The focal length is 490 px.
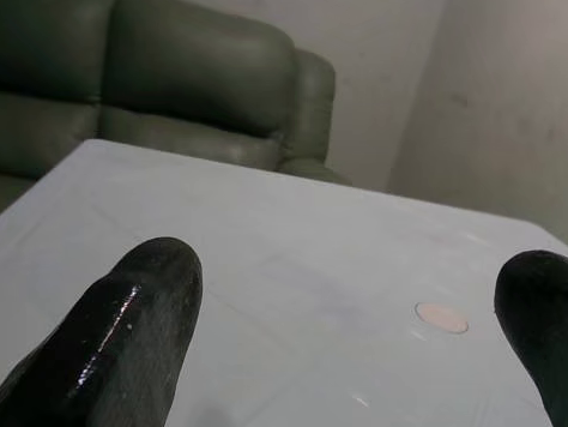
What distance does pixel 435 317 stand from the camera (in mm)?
431

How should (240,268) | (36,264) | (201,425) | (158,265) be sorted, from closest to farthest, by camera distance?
(158,265) → (201,425) → (36,264) → (240,268)

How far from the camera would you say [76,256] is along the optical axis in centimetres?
39.2

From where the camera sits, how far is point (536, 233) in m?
0.803

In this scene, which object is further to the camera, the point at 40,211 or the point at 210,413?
the point at 40,211

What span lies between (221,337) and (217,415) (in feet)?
0.236

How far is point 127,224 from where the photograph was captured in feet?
1.538

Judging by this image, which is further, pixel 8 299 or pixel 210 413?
pixel 8 299

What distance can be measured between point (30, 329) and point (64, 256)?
0.319 feet

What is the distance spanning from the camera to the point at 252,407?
0.899 ft

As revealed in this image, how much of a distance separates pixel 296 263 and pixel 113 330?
41.0 cm

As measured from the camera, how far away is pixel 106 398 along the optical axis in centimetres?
6.2

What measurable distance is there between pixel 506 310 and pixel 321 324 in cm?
28.9

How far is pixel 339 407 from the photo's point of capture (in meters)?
0.290

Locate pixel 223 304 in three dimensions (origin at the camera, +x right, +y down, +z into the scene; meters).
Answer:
(-0.044, 0.068, 0.371)

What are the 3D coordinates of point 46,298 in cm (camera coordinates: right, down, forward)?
(-15.5, 5.5, 33.0)

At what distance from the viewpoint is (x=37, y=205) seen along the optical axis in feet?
1.523

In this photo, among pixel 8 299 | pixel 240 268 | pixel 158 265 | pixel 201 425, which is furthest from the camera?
pixel 240 268

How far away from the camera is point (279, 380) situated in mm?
301

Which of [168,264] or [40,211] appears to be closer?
[168,264]

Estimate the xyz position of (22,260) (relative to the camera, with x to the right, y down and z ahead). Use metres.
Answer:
(-0.188, 0.034, 0.366)

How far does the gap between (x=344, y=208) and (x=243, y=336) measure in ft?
1.378

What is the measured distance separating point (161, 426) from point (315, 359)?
259 millimetres
